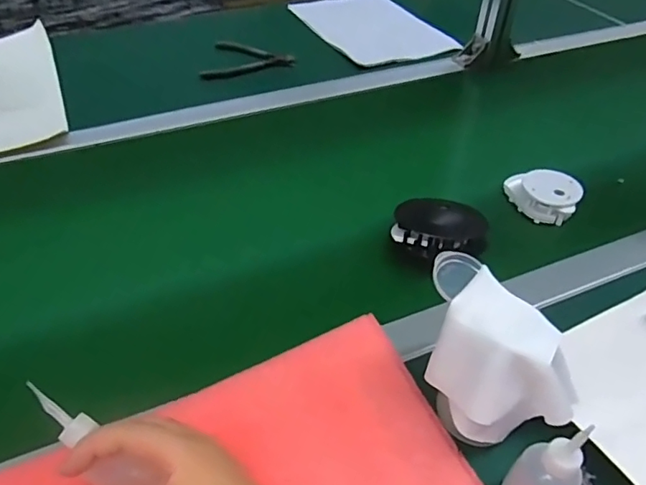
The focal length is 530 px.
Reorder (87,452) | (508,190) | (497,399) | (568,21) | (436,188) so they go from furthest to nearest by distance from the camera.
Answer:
(568,21) > (436,188) > (508,190) > (497,399) > (87,452)

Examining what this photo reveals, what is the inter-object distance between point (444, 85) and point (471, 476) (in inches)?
25.61

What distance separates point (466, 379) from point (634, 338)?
20.1cm

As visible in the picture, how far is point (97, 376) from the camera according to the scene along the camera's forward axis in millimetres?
749

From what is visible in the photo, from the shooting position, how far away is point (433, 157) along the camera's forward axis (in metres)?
0.907

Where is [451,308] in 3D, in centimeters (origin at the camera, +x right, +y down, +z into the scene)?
(8.5, 4.3, 35.1)

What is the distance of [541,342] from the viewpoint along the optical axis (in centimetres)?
33.3

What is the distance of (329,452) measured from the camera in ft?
1.297

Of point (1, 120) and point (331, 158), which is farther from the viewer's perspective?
point (331, 158)

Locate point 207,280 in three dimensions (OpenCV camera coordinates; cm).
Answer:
(-17.8, 5.8, 82.0)

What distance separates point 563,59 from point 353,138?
15.51 inches

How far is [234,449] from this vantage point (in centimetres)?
38.5

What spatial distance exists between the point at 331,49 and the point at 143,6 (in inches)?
51.30

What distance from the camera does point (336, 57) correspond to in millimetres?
875

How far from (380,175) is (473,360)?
587 mm

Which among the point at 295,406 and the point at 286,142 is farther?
the point at 286,142

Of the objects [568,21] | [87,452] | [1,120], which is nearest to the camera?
[87,452]

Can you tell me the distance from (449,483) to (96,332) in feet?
1.842

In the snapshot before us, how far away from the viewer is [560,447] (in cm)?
31.2

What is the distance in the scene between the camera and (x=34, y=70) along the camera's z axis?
0.821m

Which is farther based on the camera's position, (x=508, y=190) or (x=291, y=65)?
(x=291, y=65)

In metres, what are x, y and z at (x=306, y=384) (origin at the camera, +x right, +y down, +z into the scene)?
(-0.013, 0.113, 0.423)

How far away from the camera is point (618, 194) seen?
93.9 centimetres
